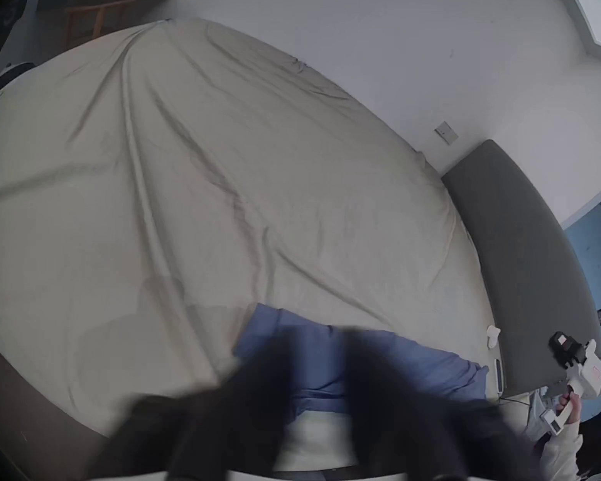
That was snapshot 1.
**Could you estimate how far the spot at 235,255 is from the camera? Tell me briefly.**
Roughly 287 millimeters from the viewpoint.

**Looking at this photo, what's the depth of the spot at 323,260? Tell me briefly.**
It's roughly 366 millimeters from the lens.

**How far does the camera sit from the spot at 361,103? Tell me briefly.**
Close to 1113 millimeters.

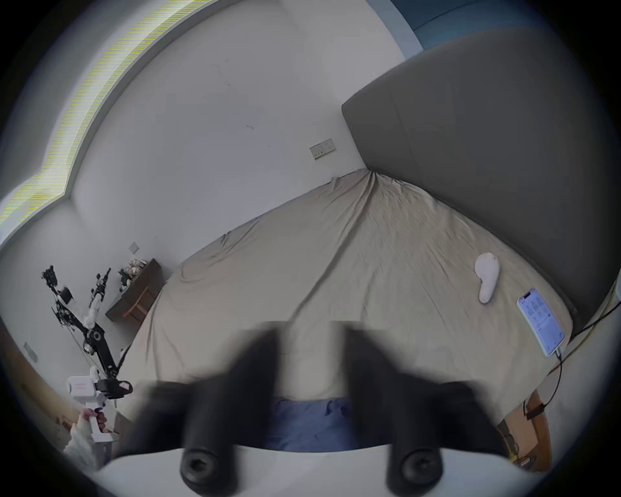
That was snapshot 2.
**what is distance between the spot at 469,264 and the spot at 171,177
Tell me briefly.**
I get 1849 millimeters.

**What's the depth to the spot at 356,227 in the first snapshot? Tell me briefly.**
It's about 463 millimeters away.

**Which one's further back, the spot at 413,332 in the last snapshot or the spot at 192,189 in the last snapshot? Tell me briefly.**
The farther one is the spot at 192,189 in the last snapshot.

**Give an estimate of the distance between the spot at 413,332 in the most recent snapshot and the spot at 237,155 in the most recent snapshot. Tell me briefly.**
They're about 1418 millimeters apart.

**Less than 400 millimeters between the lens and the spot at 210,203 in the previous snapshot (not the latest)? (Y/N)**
Y

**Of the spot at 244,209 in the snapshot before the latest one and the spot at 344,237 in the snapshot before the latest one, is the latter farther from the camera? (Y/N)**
Y

